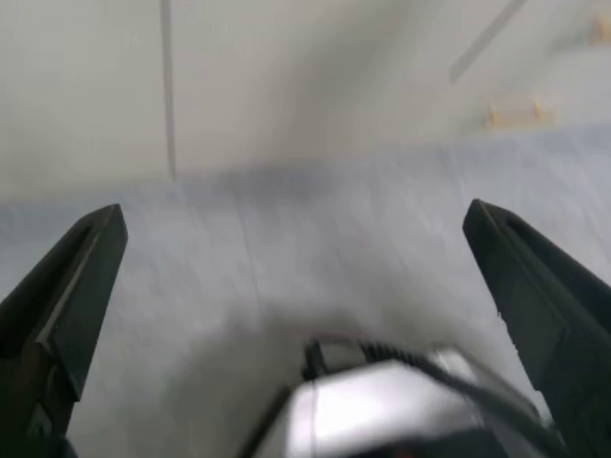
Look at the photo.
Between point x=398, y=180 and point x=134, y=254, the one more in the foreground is point x=134, y=254.
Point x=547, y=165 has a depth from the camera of 1078 mm.
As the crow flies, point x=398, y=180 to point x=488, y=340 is 349 mm.
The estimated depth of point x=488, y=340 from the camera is 887 mm.
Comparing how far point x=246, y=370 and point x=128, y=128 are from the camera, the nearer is point x=128, y=128.
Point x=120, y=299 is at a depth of 740 mm.
